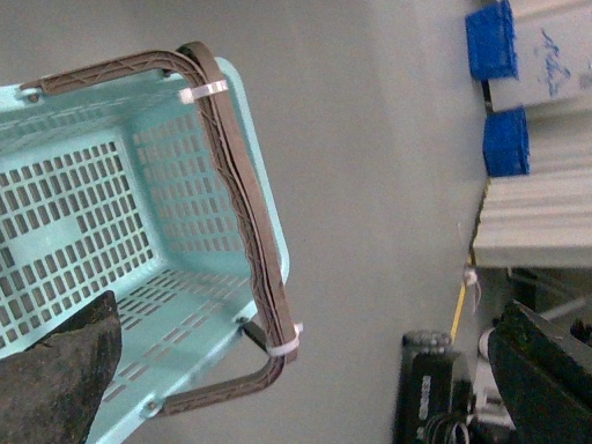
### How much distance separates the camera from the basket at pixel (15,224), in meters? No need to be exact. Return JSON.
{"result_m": 0.49}

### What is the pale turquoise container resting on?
A plain grey surface

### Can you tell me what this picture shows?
A robot's gripper camera looks at a pale turquoise plastic basket with brown handles on a grey surface, with blue and white items and some dark equipment off to the right.

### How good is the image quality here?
It's fairly dim and a bit soft and grainy, but the main things are still easy to make out.

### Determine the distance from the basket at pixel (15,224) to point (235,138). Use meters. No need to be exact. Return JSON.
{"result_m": 0.31}

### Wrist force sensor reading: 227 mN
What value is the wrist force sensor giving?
227 mN

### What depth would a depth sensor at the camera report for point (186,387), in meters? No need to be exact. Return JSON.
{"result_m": 0.41}

